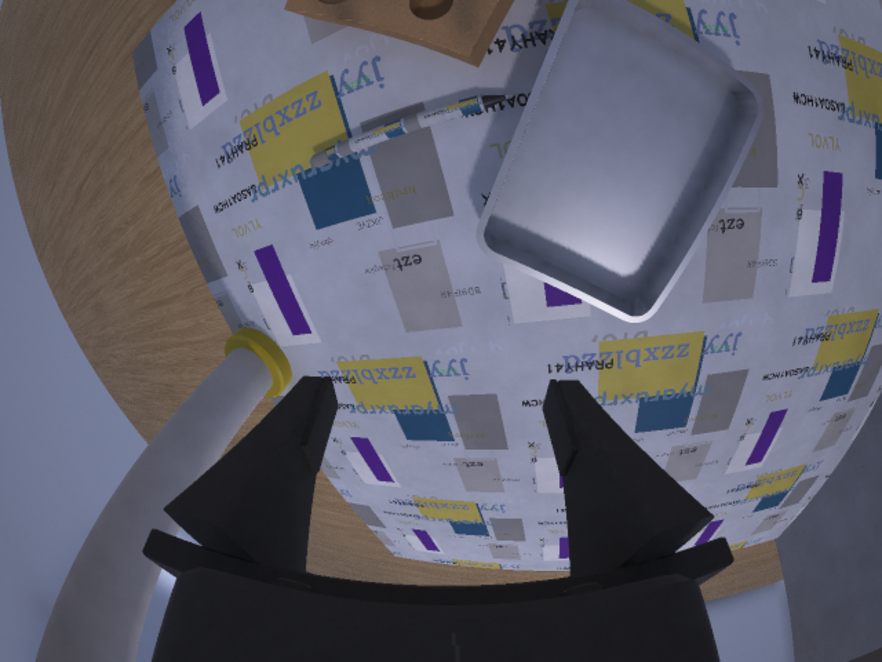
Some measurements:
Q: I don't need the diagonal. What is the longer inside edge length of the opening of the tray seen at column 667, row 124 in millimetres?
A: 173
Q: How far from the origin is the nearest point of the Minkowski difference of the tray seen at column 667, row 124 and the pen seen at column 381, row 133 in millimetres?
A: 10
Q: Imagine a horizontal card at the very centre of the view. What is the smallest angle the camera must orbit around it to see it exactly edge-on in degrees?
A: 54
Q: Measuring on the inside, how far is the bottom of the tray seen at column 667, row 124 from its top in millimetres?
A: 25
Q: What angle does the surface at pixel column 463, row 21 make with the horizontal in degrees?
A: 0
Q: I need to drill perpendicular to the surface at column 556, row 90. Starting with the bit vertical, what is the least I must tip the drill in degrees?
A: 0
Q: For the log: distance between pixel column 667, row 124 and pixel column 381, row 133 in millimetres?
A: 186
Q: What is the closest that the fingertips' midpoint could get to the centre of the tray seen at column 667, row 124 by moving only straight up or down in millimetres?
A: 88
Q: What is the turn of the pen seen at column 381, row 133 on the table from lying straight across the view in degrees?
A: 17
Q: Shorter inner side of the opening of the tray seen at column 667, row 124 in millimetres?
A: 123
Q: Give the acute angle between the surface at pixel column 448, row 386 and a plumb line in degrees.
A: 90
